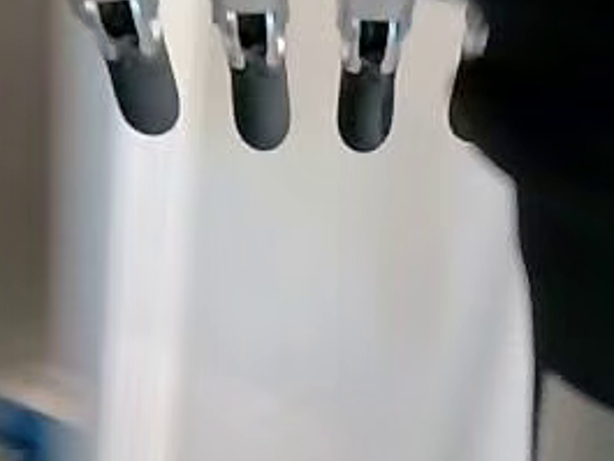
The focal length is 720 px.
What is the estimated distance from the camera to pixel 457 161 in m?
0.19

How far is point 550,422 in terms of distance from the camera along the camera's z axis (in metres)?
0.07

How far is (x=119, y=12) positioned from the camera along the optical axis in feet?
0.48

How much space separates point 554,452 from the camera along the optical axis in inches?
2.59

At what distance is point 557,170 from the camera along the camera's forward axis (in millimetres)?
56

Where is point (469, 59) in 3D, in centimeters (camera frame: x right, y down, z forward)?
(1.4, -1.4, 6.5)

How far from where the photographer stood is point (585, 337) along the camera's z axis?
5.9cm

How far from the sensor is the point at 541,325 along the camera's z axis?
6.3cm

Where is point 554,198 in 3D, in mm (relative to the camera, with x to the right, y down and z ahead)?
(19, -2, 57)

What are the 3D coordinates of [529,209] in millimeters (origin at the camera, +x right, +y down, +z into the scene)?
(18, -2, 60)

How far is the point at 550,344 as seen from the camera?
6.2cm

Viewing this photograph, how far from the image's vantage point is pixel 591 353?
59 millimetres
